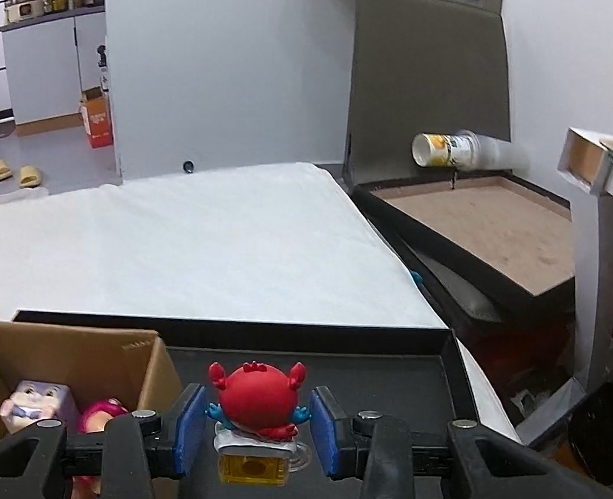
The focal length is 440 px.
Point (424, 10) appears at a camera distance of 76 cm.
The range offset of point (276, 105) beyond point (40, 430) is 155 cm.
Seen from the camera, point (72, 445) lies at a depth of 8 cm.
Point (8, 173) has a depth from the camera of 175 cm.
